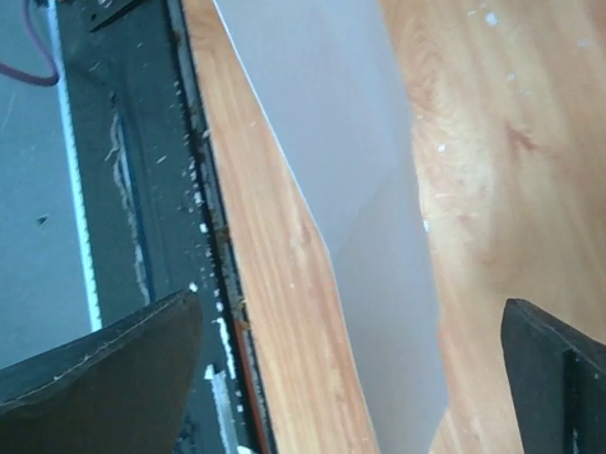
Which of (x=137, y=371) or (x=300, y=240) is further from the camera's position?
(x=300, y=240)

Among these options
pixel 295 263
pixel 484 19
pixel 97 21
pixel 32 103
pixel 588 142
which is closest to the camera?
pixel 588 142

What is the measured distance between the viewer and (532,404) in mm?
113

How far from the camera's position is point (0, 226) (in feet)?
1.767

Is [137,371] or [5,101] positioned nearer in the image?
[137,371]

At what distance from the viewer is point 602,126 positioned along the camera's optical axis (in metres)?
0.268

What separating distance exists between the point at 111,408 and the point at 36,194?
1.515 ft

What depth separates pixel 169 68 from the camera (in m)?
0.447

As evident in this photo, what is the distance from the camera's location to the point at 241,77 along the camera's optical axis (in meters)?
0.406

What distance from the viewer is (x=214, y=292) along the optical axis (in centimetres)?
39.7

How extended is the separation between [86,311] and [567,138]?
15.01 inches

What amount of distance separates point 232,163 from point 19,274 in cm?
24.5

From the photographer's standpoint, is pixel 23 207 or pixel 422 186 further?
pixel 23 207

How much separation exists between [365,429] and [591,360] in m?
0.250

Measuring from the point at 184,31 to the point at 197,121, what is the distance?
7.7 cm

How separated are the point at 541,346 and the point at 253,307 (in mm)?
282

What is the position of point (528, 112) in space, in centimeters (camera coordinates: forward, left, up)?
(29.0, -12.5, 6.3)

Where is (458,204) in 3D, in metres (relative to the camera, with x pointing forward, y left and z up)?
(0.306, -0.089, 0.013)

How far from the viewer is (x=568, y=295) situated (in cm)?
26.7

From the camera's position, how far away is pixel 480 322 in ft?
0.952

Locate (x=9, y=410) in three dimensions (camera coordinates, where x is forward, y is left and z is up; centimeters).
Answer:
(7.8, 3.9, -2.5)

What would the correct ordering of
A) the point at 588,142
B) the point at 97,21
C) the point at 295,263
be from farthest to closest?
1. the point at 97,21
2. the point at 295,263
3. the point at 588,142

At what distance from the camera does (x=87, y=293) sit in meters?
0.463
